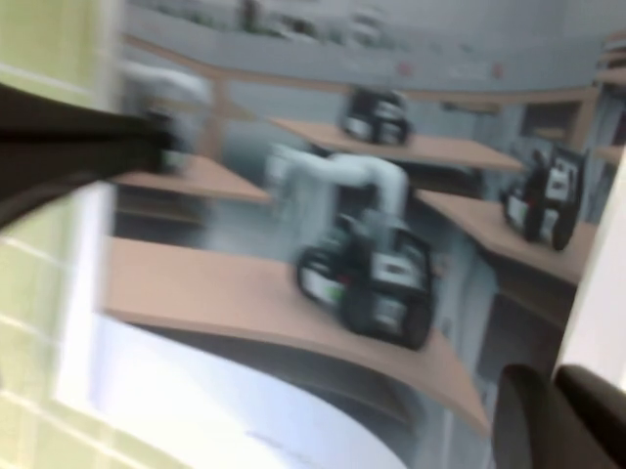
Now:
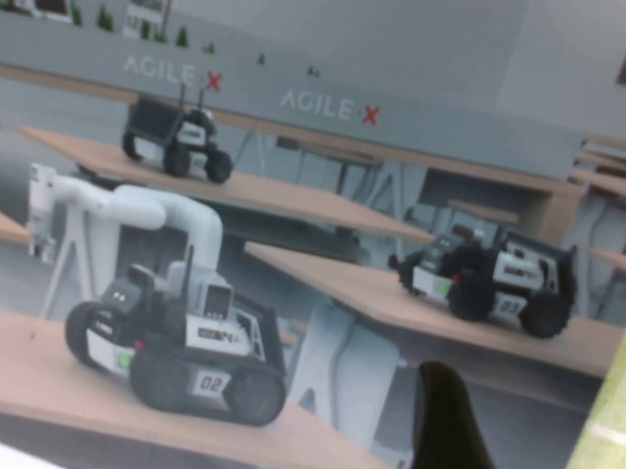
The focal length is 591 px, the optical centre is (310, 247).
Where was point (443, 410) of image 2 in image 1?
on the gripper
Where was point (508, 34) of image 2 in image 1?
out of view
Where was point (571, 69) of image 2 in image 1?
out of view
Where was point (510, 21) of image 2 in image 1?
out of view
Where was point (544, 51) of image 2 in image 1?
out of view
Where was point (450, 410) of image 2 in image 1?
on the gripper
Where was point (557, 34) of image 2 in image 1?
out of view
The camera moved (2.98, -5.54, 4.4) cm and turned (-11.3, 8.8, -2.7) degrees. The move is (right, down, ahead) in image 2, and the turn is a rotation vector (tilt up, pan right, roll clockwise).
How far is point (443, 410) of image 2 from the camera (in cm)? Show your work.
Match in image 1: it moves with the camera, so can't triangulate
Estimated depth ≈ 9.5 cm
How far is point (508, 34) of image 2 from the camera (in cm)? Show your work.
Match in image 1: out of view, so can't triangulate
Estimated depth ≈ 12.8 cm
